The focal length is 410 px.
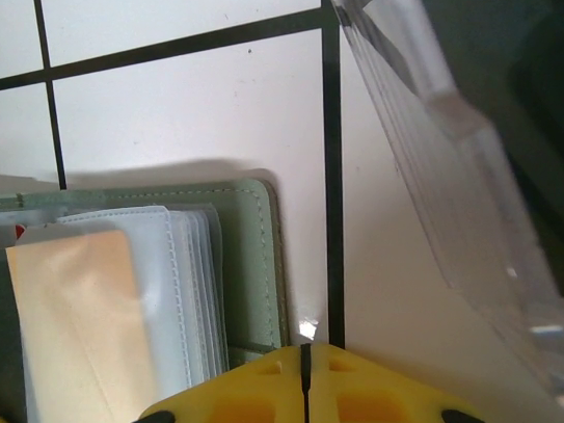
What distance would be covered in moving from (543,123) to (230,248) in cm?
7.0

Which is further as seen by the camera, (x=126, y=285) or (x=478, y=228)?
(x=126, y=285)

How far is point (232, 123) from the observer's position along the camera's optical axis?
9.7cm

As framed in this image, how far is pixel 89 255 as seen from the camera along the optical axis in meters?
0.100

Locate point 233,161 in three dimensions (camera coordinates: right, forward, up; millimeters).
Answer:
(-12, 98, 12)

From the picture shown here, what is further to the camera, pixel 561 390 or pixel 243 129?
pixel 243 129

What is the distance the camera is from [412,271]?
0.079 m

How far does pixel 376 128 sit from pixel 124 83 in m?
0.074

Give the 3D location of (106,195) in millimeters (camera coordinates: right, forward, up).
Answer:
(-53, 126, 5)

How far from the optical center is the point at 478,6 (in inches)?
2.48

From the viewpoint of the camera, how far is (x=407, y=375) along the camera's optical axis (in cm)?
8.3

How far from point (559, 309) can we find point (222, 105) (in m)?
0.079

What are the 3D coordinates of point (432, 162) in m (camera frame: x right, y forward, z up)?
(0.027, 0.072, 0.009)

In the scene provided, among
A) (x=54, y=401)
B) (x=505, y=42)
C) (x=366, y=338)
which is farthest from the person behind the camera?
(x=54, y=401)

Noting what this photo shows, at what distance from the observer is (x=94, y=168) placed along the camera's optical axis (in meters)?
0.128

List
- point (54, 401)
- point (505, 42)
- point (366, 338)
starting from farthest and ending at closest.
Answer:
point (54, 401), point (366, 338), point (505, 42)

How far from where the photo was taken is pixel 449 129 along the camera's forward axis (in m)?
0.069

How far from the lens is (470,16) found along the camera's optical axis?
6.4 cm

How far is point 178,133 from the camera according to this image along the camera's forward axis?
4.19 inches

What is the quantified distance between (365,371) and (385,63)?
5.7cm

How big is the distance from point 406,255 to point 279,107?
0.134 ft

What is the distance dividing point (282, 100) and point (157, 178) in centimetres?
4.5

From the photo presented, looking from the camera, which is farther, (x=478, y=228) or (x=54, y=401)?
(x=54, y=401)
